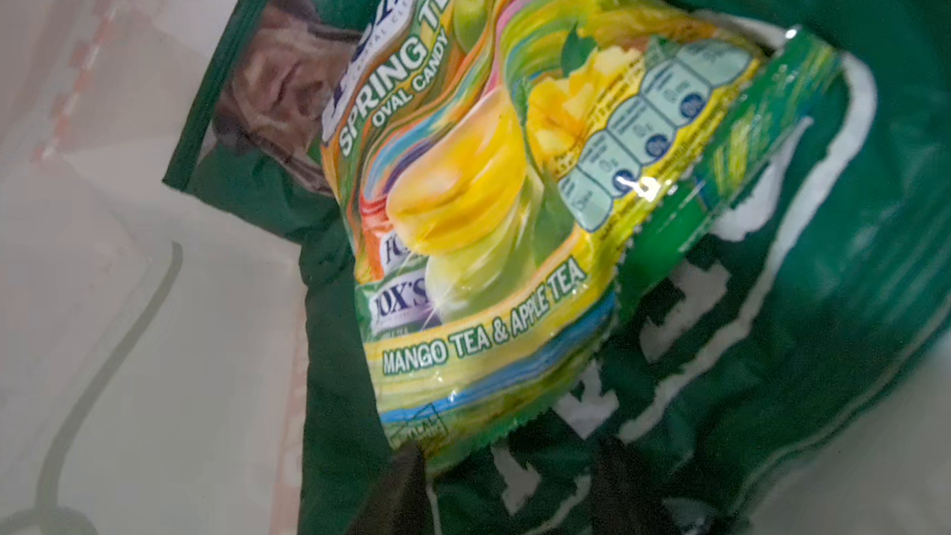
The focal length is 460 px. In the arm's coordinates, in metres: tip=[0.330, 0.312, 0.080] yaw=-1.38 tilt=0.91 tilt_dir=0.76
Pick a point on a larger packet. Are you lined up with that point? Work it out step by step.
Larger packet: at (552, 121)
Going straight down, the gripper lands at: (548, 447)
Error right in the picture ≈ 0.014 m
Error up in the picture ≈ 0.068 m
Picture right, in the arm's axes = (cos(yaw), sin(yaw)) = (cos(-1.38), sin(-1.38)) = (0.190, -0.982)
Picture up, in the arm's axes = (-sin(yaw), cos(yaw)) = (0.982, 0.190)
Move = error right · picture right + error up · picture up = 0.014 · (0.190, -0.982) + 0.068 · (0.982, 0.190) = (0.069, -0.001) m
Target = tip + move = (0.330, 0.312) + (0.069, -0.001) = (0.399, 0.311) m
Distance to move = √(0.069² + (-0.001)²) = 0.069 m
Lined up (within 0.02 m)? 0.069 ≥ 0.02, so no
